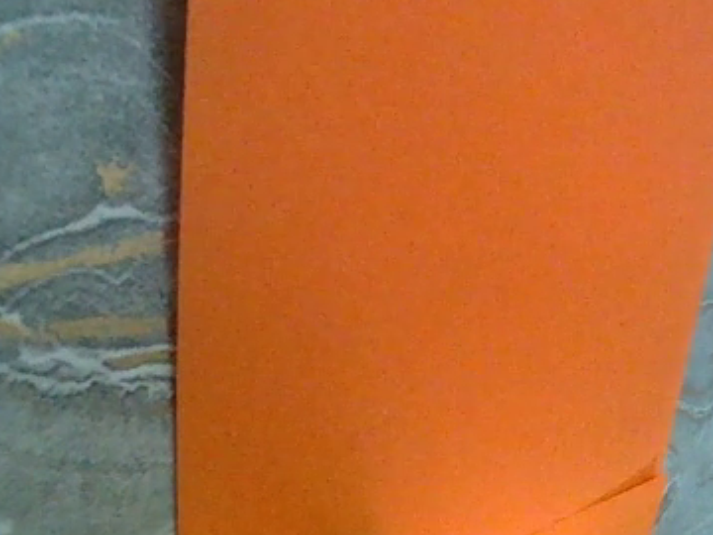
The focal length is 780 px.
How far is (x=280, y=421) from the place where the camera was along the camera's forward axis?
7.4 centimetres

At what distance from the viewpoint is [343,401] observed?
0.258 ft

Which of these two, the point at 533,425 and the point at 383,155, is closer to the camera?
the point at 383,155

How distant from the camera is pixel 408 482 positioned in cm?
9.0

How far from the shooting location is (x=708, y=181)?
0.131 meters

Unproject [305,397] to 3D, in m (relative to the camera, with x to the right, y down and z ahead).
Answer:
(-0.005, 0.013, 0.075)

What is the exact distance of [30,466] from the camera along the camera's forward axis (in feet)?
0.195

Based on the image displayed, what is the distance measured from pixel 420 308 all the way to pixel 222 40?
0.035 m

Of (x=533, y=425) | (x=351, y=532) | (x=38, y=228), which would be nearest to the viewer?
(x=38, y=228)

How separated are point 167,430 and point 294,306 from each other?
0.016 metres

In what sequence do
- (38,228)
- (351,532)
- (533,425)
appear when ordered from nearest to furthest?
1. (38,228)
2. (351,532)
3. (533,425)

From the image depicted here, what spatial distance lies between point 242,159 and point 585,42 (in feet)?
0.162

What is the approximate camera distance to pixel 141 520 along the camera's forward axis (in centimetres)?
6.8

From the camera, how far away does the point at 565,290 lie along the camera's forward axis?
0.340ft

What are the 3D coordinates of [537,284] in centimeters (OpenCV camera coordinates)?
(2.3, 0.2, 9.8)

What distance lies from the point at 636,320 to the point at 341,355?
65 mm

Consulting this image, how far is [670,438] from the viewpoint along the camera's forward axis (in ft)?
0.493

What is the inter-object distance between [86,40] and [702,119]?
99 mm

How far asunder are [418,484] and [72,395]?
0.149 ft

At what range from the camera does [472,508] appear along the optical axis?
3.97 inches

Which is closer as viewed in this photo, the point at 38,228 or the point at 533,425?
the point at 38,228

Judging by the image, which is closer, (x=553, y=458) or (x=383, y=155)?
(x=383, y=155)

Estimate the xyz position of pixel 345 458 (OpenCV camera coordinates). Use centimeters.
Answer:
(-0.1, 2.0, 8.1)
